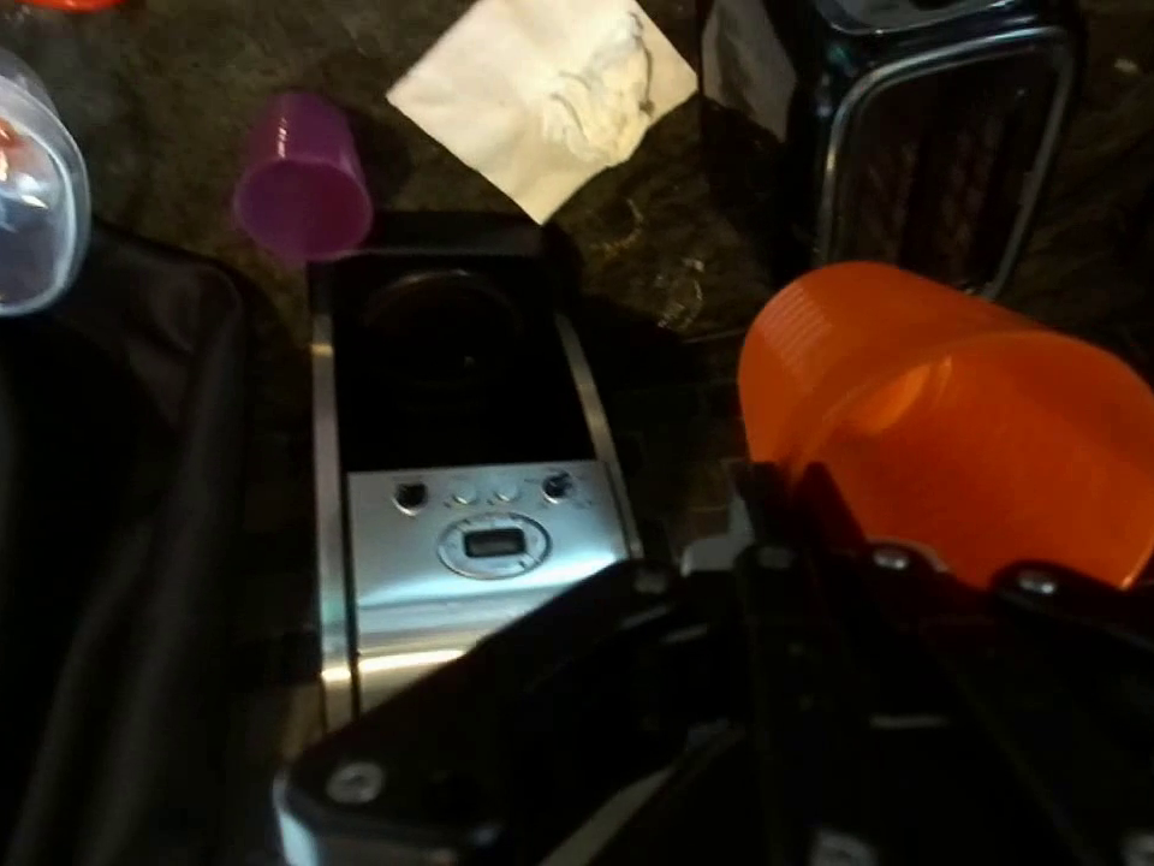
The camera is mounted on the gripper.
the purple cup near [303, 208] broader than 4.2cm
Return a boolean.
True
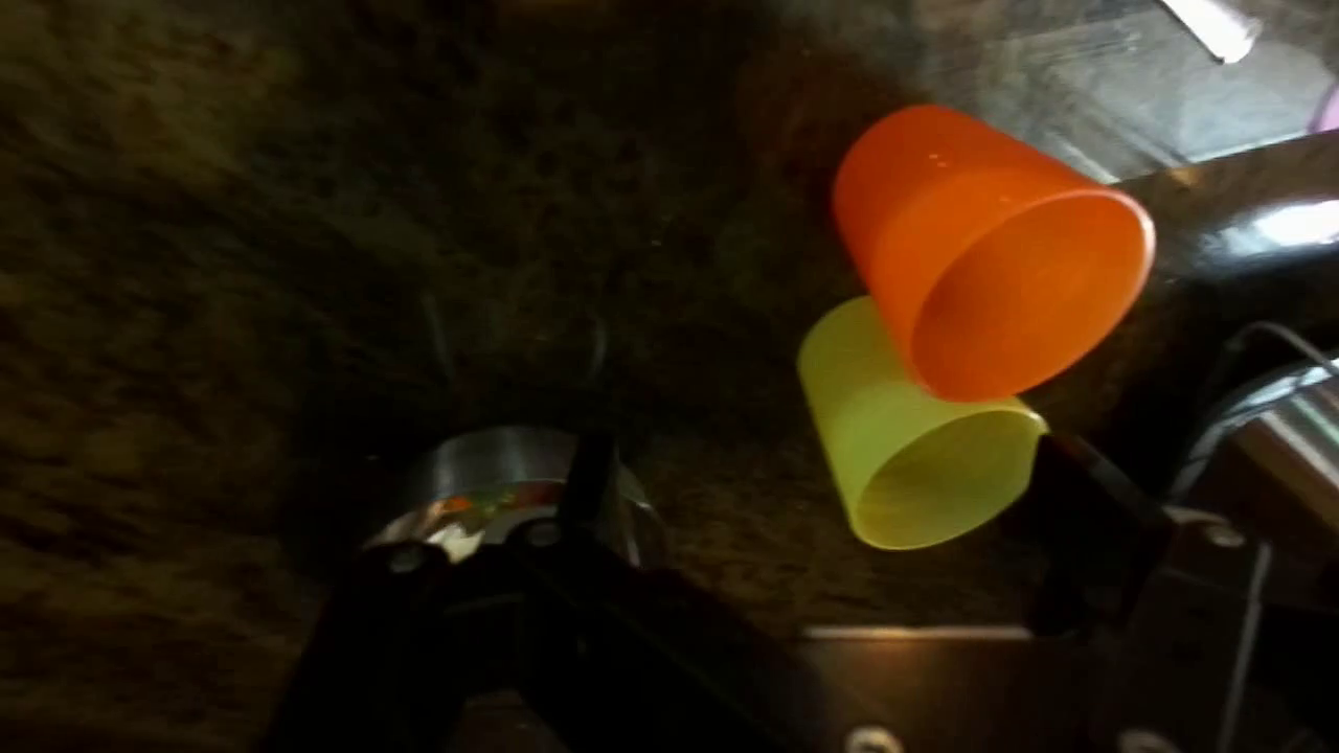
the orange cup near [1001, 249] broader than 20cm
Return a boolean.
False
